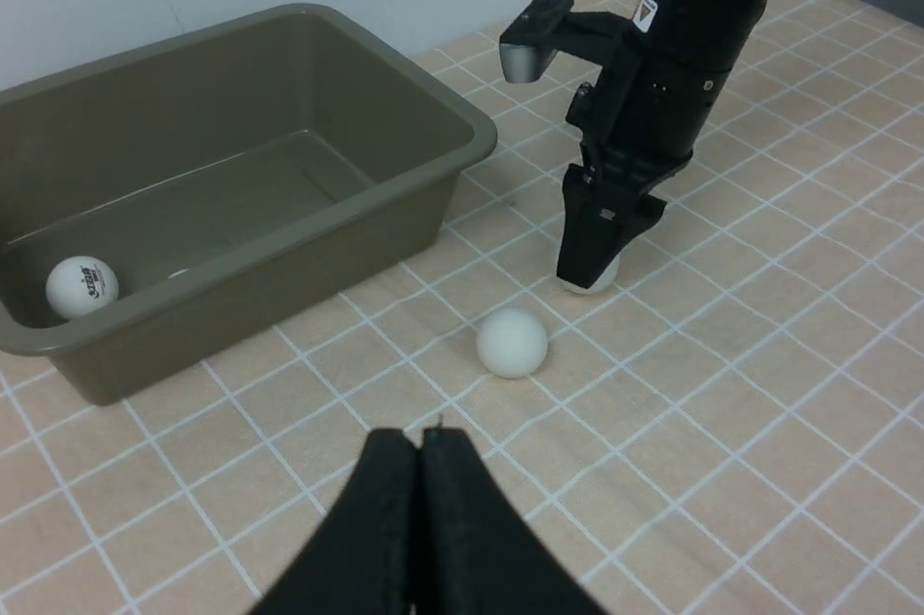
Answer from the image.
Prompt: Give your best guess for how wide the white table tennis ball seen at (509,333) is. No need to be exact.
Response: approximately 40 mm

